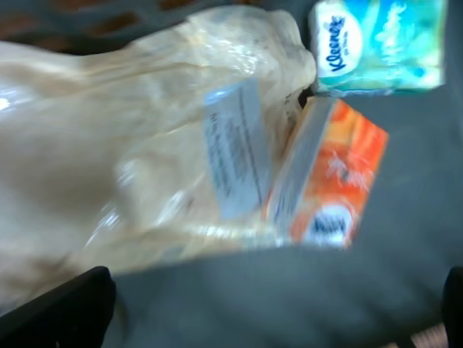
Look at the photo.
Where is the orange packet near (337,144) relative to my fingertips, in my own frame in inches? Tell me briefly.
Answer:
Roughly 2 inches right, 1 inch up and 3 inches forward.
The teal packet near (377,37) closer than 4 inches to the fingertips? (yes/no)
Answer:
No
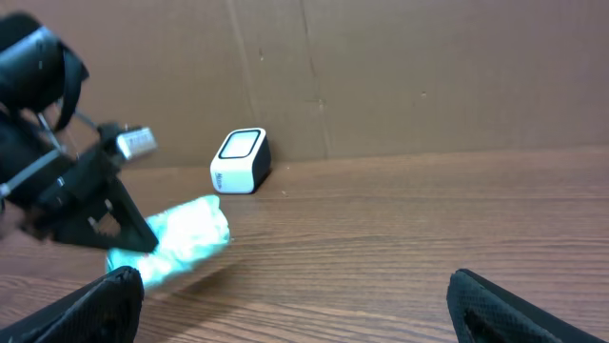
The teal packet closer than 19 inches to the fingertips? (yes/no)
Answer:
Yes
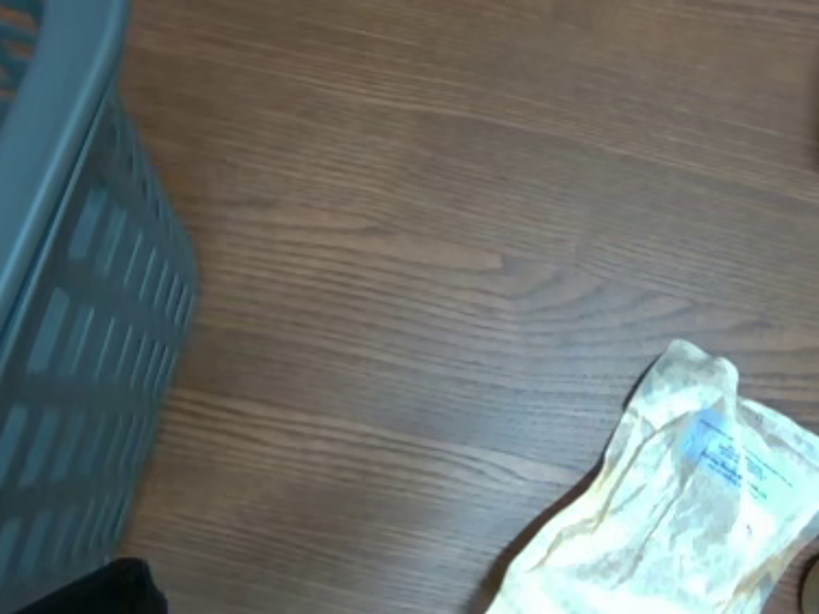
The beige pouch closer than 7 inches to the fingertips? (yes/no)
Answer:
No
